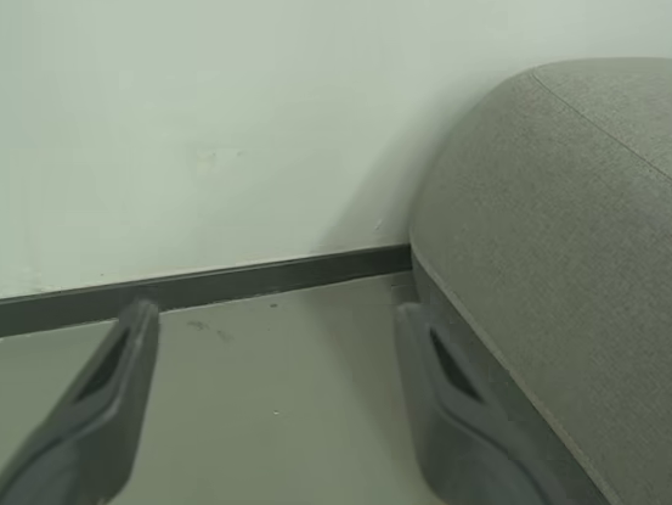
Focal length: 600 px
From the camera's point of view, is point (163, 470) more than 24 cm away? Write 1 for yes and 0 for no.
1

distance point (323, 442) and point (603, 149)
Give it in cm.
37.5

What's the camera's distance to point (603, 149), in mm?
508

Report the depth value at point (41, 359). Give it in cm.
57.4

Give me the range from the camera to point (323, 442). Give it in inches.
23.7

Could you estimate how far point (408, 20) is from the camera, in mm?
571

